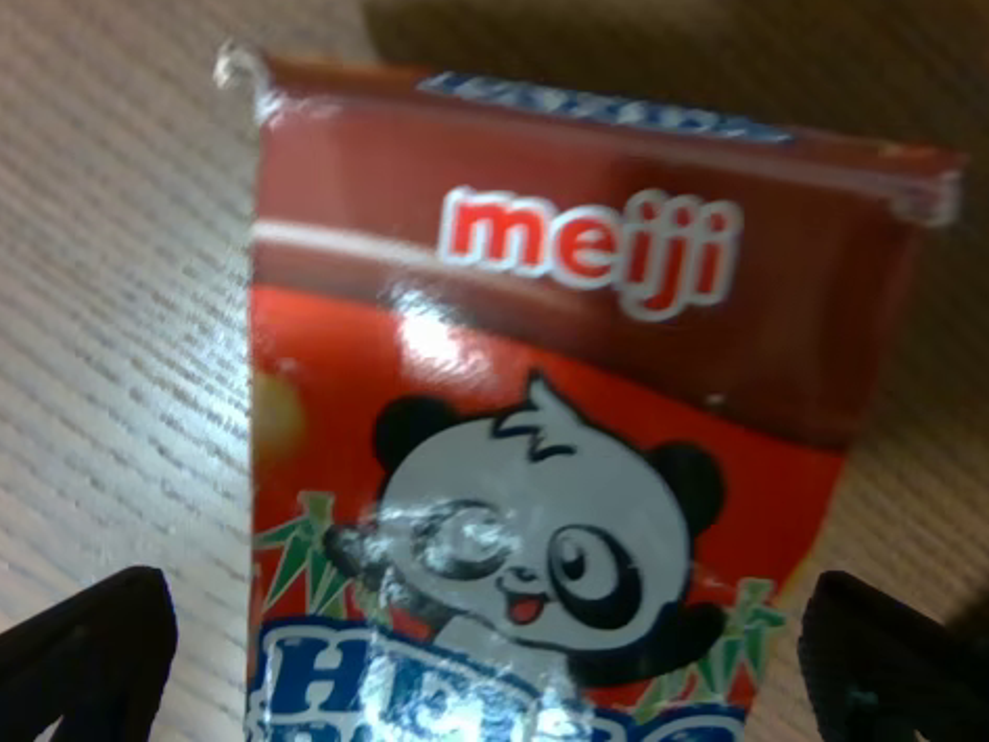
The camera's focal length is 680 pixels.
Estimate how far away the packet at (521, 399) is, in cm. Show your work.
True size ~ 5.5 cm
Edge pixels: (256, 399), (866, 399)
Size in pixels = 866 - 256 = 610 px
Depth = focal length * true size / size in pixels = 680 * 5.5 / 610 = 6.1 cm
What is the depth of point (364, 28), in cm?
9.7
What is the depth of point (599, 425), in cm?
6.0
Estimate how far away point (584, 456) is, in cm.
6.1
